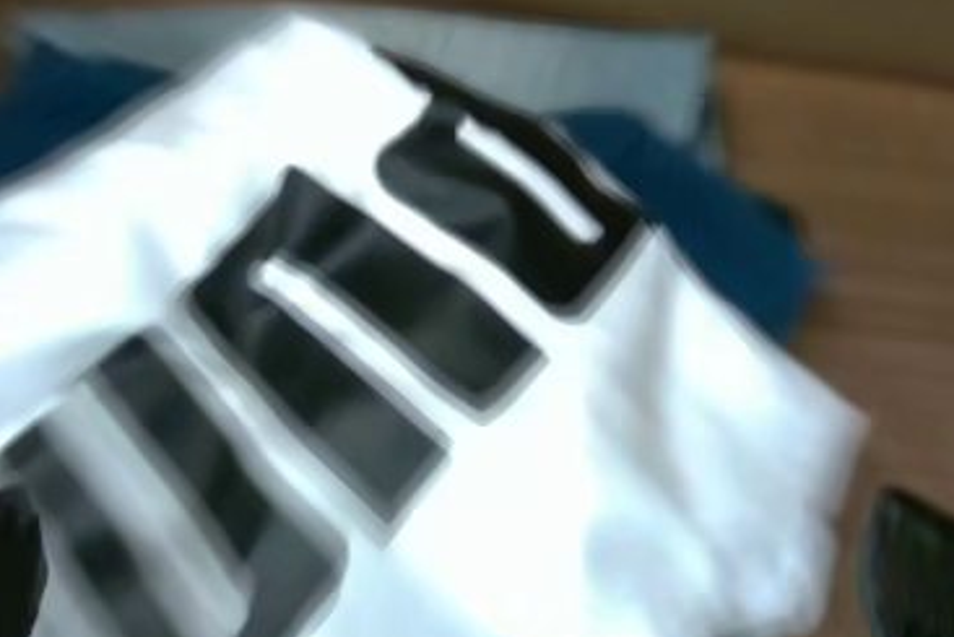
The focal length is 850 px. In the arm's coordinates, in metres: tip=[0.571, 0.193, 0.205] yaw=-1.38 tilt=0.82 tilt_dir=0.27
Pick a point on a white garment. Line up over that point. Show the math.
White garment: pixel (601, 542)
Going straight down, the gripper lands at: (483, 539)
Offset right in the image ≈ 0.025 m
Offset up in the image ≈ -0.001 m
Image right, in the arm's axes = (cos(yaw), sin(yaw)) = (cos(-1.38), sin(-1.38)) = (0.190, -0.982)
Image up, in the arm's axes = (-sin(yaw), cos(yaw)) = (0.982, 0.190)
Move = offset right × image right + offset up × image up = 0.025 × (0.190, -0.982) + (-0.001) × (0.982, 0.190) = (0.004, -0.025) m
New position = tip + move = (0.571, 0.193) + (0.004, -0.025) = (0.575, 0.168) m
Length of the move = √(0.004² + (-0.025)²) = 0.025 m
Lined up already (within 0.02 m)? 0.025 ≥ 0.02, so no
